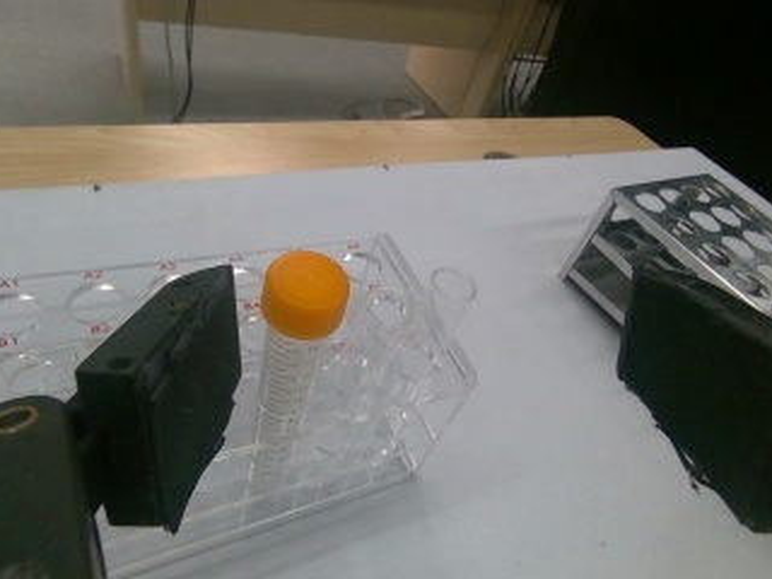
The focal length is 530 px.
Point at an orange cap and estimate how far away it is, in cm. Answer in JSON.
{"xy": [302, 305], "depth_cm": 12.2}
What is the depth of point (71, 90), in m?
1.61
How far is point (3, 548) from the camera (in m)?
0.04
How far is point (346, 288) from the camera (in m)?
0.13
